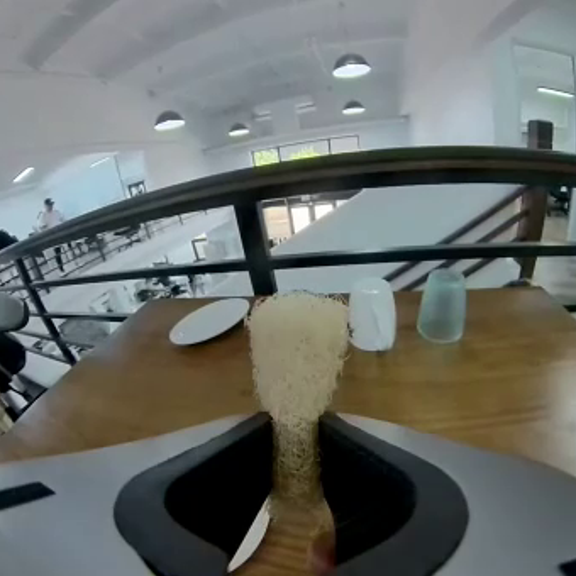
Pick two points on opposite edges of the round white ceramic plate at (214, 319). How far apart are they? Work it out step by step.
Actual size ≈ 17.5 cm
Opposite edges: (171, 340), (248, 302)
Size in pixels = √((248 − 171)² + (340 − 302)²) = 86 px
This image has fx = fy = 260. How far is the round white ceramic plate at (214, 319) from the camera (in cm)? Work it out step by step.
Distance from the camera = focal length × actual size / size in pixels = 260 × 17.5 / 86 = 52.9 cm
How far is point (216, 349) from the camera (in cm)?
43.7
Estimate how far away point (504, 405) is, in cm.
24.9
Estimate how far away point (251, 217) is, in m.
0.592
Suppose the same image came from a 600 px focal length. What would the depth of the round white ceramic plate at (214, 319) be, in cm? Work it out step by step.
Distance from the camera = focal length × actual size / size in pixels = 600 × 17.5 / 86 = 122.1 cm
